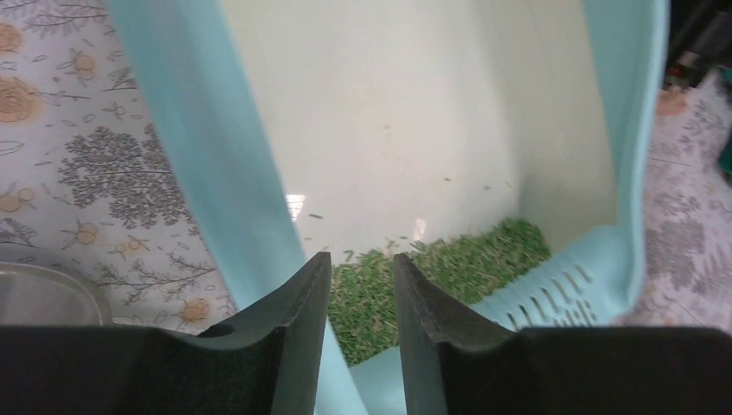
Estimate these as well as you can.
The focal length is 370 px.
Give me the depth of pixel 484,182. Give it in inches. 15.1 in
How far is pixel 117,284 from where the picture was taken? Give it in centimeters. 27.0 cm
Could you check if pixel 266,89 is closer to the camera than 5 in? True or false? false
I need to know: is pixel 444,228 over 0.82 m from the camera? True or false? false
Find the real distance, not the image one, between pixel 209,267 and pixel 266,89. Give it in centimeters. 14.9 cm
